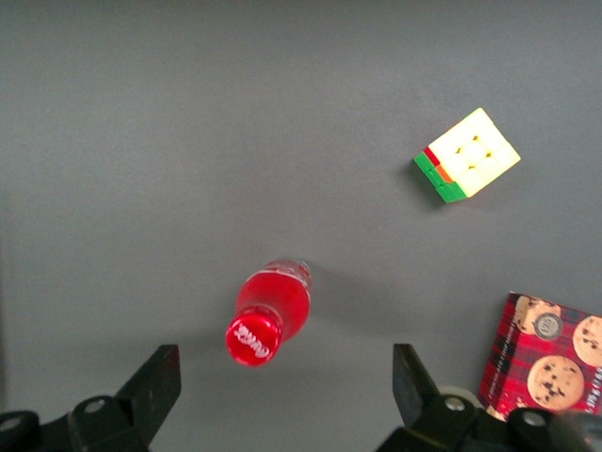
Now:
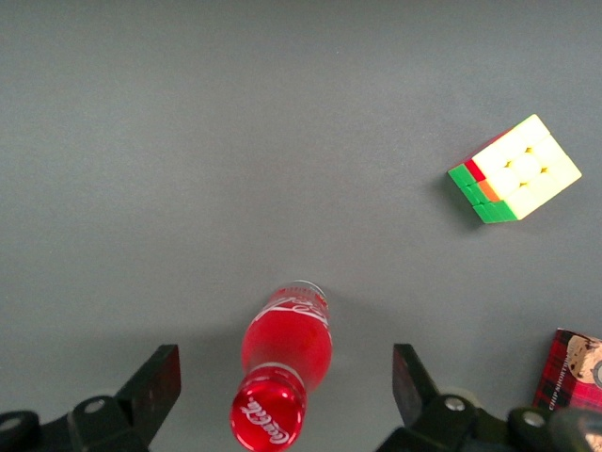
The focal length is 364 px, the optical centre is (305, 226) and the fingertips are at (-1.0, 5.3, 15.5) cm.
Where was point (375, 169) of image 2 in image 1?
[351, 157]
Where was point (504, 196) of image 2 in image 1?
[455, 177]
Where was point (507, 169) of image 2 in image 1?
[458, 154]
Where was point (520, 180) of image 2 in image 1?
[469, 164]
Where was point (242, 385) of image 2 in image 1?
[234, 319]
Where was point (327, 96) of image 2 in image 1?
[308, 95]
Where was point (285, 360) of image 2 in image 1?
[268, 303]
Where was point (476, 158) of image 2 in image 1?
[431, 146]
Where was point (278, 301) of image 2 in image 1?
[266, 267]
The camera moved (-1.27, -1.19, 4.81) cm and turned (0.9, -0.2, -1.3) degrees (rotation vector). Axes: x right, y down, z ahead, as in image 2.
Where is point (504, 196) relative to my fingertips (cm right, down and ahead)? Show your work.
In image 1: (455, 177)
Lens distortion: small
Without the rotation = (455, 177) rotated by (-0.9, 0.2, 1.3) degrees = (457, 186)
Parallax in x = 457 - 504 = -47 px
Pixels from centre = 457 - 305 = 152 px
Depth = (focal length * move right - pixels from centre * move ahead) / parallax = (364 * (-1.27) - 152 * 4.81) / (-47) = (-462.28 - 731.12) / (-47) = -1193.4 / (-47) = 25.4 cm
Right of the camera ≈ 14.1 cm
Down from the camera ≈ -2.1 cm
From the fingertips = (right, down, depth) - fingertips = (14.1, -2.1, 25.4) - (-1.0, 5.3, 15.5) = (15.1, -7.4, 9.9) cm
Would closing now pinch that exact spot? no
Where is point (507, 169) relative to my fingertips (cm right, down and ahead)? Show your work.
In image 1: (458, 154)
Lens distortion: small
Without the rotation = (458, 154) rotated by (-0.9, 0.2, 1.3) degrees = (461, 163)
Parallax in x = 461 - 507 = -46 px
Pixels from centre = 461 - 305 = 156 px
Depth = (focal length * move right - pixels from centre * move ahead) / parallax = (364 * (-1.27) - 156 * 4.81) / (-46) = (-462.28 - 750.36) / (-46) = -1212.64 / (-46) = 26.4 cm
Right of the camera = (x - centre x) * depth / focal length = (507 - 305) * 26.4 / 364 = 14.7 cm
Down from the camera = (y - centre y) * depth / focal length = (169 - 226) * 26.4 / 364 = -4.1 cm
From the fingertips = (right, down, depth) - fingertips = (14.7, -4.1, 26.4) - (-1.0, 5.3, 15.5) = (15.7, -9.4, 10.9) cm
Would closing now pinch that exact spot? no
